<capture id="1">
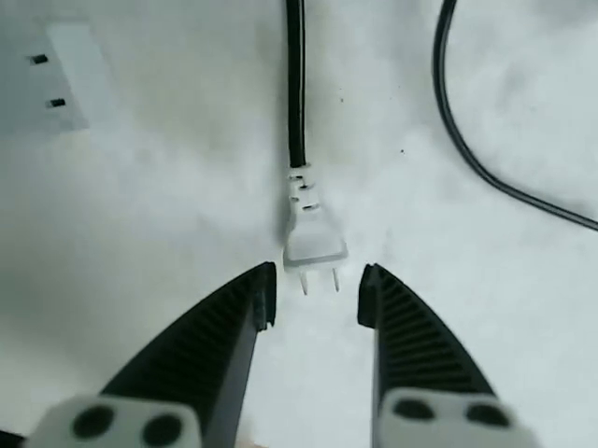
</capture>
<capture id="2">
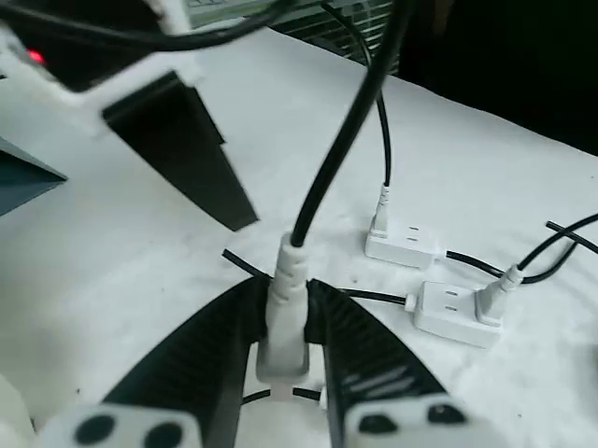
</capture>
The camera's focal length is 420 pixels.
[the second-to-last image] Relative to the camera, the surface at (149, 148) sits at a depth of 146 mm.
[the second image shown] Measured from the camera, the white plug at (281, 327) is 122 mm away.
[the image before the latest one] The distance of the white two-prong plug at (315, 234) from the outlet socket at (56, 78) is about 100 mm.
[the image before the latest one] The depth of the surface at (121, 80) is 136 mm.
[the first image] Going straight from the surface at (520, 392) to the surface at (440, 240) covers 94 mm.
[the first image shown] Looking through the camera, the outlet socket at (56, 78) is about 136 mm away.
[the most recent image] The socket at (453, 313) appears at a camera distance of 259 mm.
